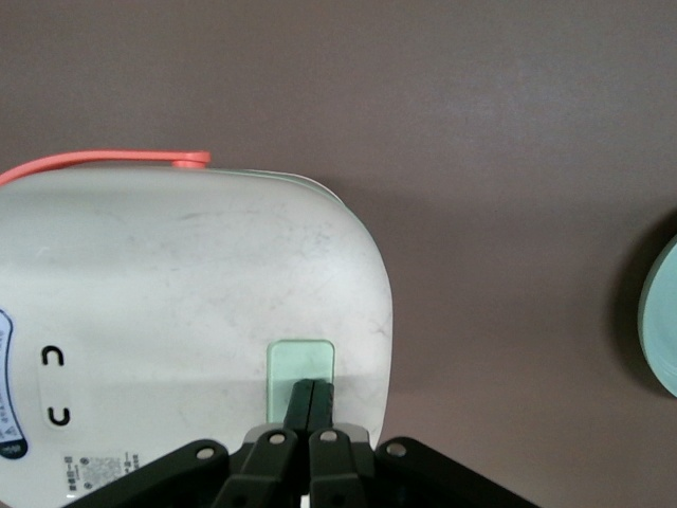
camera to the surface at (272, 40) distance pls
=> Estimated at 30.1 cm.
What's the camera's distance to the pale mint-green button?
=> About 15.7 cm.
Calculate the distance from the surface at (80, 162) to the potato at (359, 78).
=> The camera can't see the potato from here.
